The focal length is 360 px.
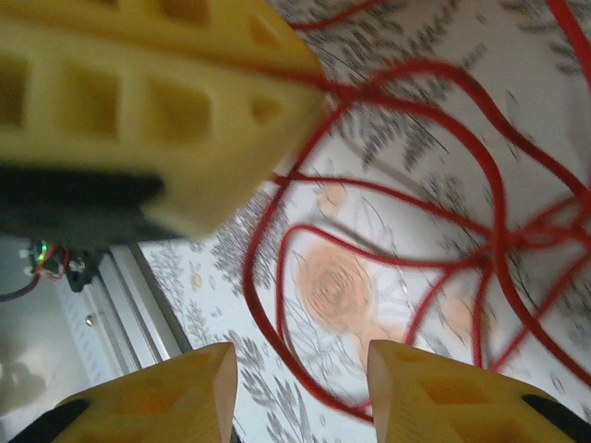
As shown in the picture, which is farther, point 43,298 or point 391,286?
point 43,298

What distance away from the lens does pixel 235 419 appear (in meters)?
0.209

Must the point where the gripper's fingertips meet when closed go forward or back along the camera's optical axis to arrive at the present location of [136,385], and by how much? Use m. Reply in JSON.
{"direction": "back", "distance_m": 0.023}

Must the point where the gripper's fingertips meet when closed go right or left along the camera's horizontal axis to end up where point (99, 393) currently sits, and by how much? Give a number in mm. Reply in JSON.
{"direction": "left", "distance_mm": 38}

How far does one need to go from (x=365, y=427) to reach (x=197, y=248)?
0.137 m

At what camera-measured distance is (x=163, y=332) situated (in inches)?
10.03

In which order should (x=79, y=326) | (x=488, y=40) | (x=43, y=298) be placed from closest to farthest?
(x=488, y=40) → (x=79, y=326) → (x=43, y=298)

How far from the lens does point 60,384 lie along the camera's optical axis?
1.258 feet

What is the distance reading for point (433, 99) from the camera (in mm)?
135

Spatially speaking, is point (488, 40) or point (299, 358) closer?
point (488, 40)

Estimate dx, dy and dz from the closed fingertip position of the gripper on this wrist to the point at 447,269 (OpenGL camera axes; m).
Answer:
(0.054, 0.017, -0.040)

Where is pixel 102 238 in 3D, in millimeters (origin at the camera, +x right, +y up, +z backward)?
(-35, -3, -64)

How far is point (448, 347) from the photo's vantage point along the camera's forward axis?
134mm

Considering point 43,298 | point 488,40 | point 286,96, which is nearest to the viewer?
point 286,96

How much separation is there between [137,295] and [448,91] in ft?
0.822

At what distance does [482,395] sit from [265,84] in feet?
0.222

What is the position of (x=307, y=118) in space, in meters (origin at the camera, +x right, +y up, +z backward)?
(0.002, 0.019, -0.067)

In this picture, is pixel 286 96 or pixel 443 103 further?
pixel 443 103

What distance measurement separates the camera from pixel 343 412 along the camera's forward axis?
6.43 inches

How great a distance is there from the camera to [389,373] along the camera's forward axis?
2.87 inches

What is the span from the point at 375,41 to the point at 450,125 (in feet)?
0.162

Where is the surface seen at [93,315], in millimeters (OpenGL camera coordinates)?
(-184, -84, -321)

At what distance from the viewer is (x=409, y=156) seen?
5.56 inches

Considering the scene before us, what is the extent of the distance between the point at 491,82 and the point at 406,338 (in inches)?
3.92

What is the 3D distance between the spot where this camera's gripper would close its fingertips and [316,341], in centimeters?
8.2

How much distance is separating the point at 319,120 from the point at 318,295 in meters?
0.113

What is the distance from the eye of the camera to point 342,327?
16.3 centimetres
